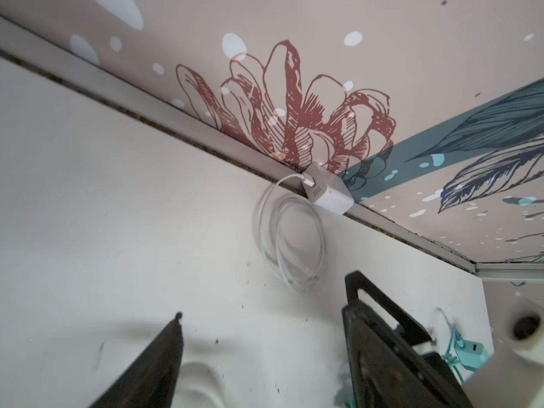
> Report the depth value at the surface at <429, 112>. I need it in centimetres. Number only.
21.1
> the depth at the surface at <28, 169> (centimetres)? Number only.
13.0
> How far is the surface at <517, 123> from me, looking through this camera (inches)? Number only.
8.5
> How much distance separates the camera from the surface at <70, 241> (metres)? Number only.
0.137
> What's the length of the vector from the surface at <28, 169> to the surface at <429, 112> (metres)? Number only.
0.304
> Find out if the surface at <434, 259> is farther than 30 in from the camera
no
